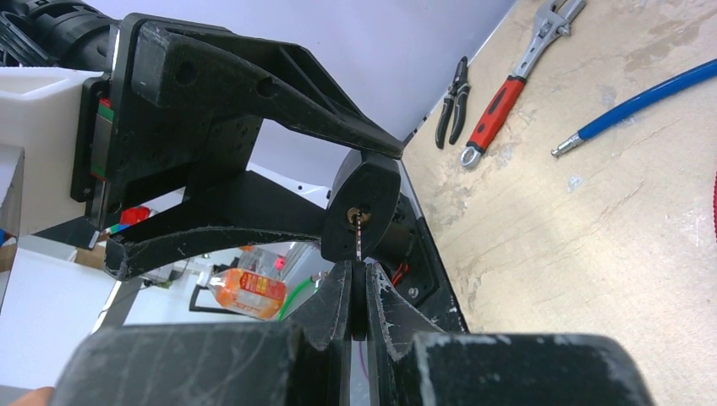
depth of point (627, 199): 307 millimetres
point (446, 271) depth from viewpoint: 467 millimetres
point (509, 167) depth value: 443 millimetres
nearer to lens (point (46, 59) / point (600, 210)): point (46, 59)
